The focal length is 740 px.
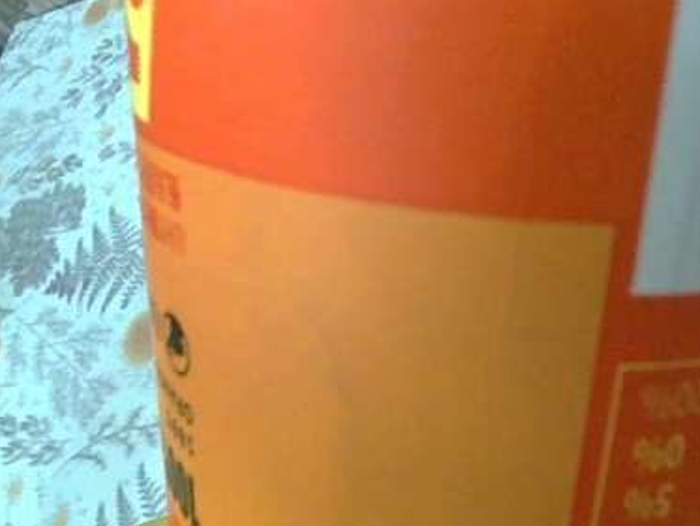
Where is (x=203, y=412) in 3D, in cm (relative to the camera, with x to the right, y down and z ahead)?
(-1.0, 1.0, 5.3)

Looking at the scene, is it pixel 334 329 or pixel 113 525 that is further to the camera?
pixel 113 525

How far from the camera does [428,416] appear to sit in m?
0.04

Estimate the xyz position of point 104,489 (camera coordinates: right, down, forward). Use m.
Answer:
(-0.160, 0.148, 0.503)

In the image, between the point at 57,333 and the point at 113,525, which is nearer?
the point at 113,525

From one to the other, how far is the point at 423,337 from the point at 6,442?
607mm

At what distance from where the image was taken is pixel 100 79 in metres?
0.73

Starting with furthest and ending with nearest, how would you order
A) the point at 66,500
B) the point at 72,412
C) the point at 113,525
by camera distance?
the point at 72,412
the point at 66,500
the point at 113,525

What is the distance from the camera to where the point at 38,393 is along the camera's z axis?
581 mm

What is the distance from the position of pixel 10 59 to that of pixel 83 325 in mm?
412

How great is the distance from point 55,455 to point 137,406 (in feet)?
0.26

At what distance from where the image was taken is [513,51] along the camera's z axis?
0.124 feet

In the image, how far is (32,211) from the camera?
2.274 feet

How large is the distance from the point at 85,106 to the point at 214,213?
0.73m

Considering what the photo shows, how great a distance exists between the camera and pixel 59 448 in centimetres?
54.4

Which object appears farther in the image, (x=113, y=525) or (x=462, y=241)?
(x=113, y=525)

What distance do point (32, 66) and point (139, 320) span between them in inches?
15.66

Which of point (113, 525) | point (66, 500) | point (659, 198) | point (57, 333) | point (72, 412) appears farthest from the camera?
point (57, 333)

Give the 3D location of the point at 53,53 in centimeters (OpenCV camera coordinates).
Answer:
(-30.3, -21.6, 79.9)

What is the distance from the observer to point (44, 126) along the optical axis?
2.450 feet

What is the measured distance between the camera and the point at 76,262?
24.60 inches

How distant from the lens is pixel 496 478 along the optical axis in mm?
44
